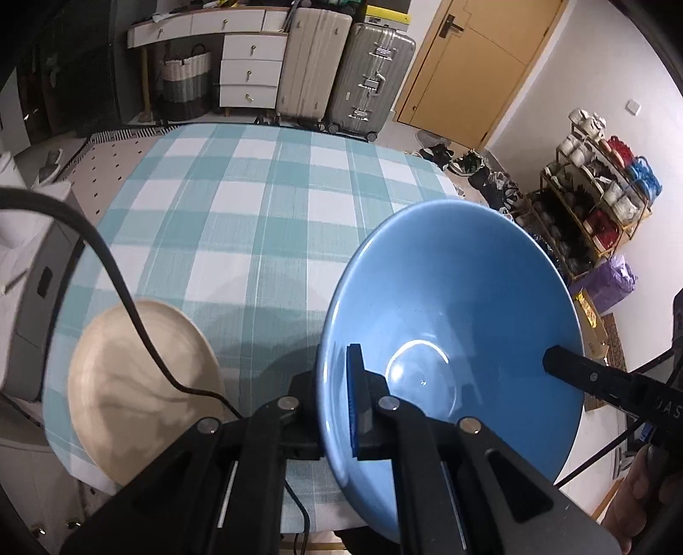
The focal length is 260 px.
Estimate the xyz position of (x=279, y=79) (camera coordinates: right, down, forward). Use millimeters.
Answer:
(-329, -1134, 1102)

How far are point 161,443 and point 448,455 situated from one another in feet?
0.886

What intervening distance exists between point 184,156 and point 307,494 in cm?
57.4

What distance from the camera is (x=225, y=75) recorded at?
1015 mm

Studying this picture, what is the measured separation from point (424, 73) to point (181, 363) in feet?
7.171

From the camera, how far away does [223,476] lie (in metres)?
0.054

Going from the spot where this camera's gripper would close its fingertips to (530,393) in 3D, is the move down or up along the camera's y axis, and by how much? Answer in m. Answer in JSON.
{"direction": "down", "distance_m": 0.040}

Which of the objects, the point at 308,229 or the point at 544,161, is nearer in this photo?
the point at 308,229

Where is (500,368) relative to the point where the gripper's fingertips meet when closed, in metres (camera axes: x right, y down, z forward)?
(0.117, 0.026, 0.026)

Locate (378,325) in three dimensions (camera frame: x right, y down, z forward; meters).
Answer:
(0.022, 0.024, 0.144)

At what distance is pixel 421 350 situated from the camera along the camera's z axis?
163mm

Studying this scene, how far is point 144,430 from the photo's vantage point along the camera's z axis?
7.24 inches

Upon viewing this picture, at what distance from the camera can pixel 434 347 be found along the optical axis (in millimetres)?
166

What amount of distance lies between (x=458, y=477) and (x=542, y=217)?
1.739 m

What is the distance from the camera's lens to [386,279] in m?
0.136

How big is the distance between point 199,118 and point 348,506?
6.132 ft

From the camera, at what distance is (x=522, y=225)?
1.423 metres

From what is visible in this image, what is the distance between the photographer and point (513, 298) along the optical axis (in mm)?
150

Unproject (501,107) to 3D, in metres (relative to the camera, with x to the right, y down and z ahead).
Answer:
(1.409, -1.529, 1.566)

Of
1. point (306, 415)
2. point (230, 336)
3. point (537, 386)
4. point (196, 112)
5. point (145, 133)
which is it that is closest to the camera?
point (306, 415)

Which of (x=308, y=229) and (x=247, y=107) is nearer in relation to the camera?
(x=308, y=229)

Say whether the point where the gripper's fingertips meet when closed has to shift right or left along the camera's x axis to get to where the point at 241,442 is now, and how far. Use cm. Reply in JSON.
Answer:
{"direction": "left", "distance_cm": 2.8}

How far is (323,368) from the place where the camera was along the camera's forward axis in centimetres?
7.4

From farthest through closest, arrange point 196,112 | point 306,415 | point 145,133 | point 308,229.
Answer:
1. point 196,112
2. point 145,133
3. point 308,229
4. point 306,415

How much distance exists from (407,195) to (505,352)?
1.319 ft

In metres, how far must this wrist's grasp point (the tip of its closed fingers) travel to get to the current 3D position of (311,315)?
0.185

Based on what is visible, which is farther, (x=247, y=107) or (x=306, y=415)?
(x=247, y=107)
